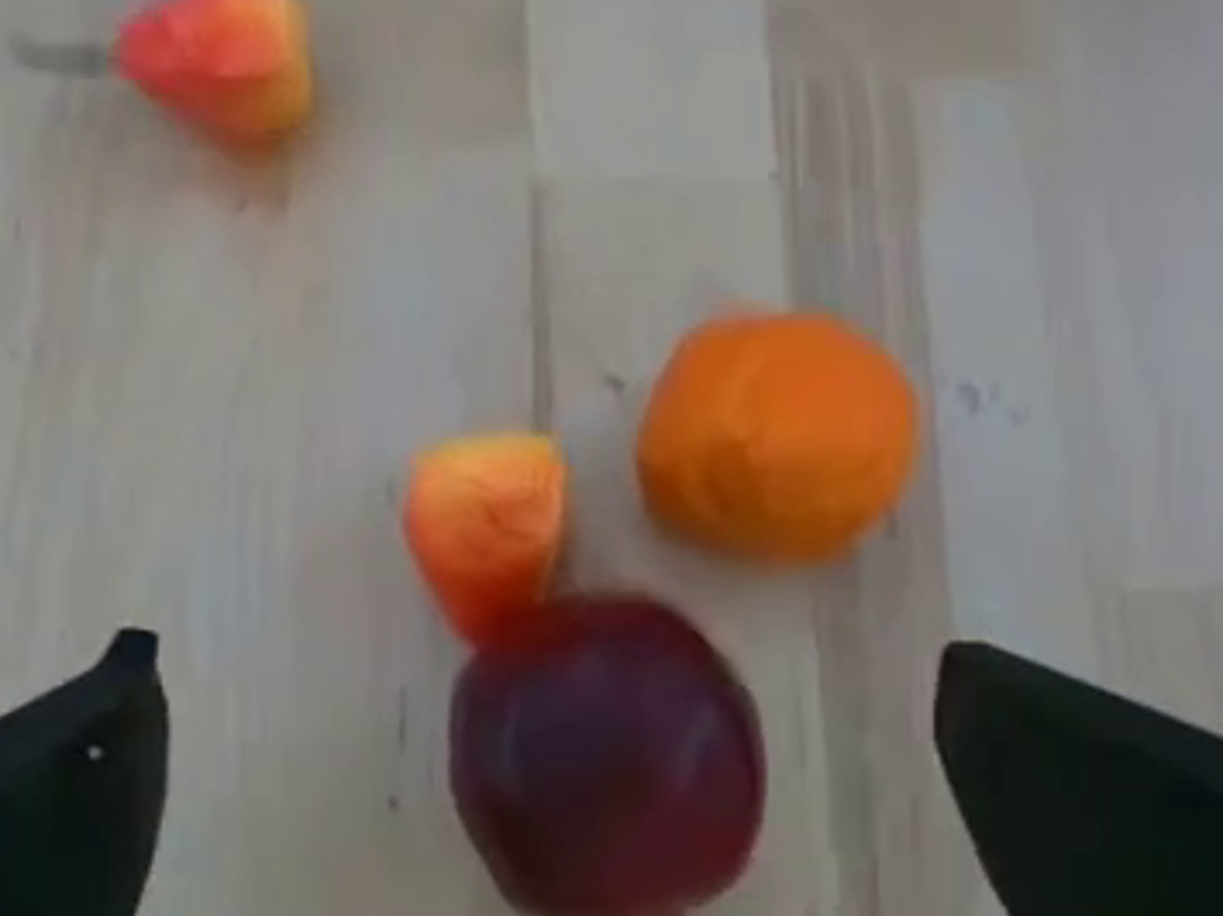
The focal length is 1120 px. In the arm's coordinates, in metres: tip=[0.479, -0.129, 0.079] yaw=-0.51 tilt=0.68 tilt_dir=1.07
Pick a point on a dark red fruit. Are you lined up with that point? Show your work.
Dark red fruit: at (608, 773)
Spot straight below the gripper: (528, 730)
Gap right in the image ~ 0.010 m
Gap up in the image ~ -0.006 m
Image right, in the arm's axes = (cos(yaw), sin(yaw)) = (cos(-0.51), sin(-0.51)) = (0.873, -0.488)
Image up, in the arm's axes = (-sin(yaw), cos(yaw)) = (0.488, 0.873)
Move = gap right * image right + gap up * image up = 0.010 * (0.873, -0.488) + (-0.006) * (0.488, 0.873) = (0.006, -0.010) m
Target = tip + move = (0.479, -0.129) + (0.006, -0.010) = (0.485, -0.139) m
Distance to move = sqrt(0.006**2 + (-0.010)**2) = 0.012 m
Lined up (within 0.02 m)? 0.012 < 0.02, so yes
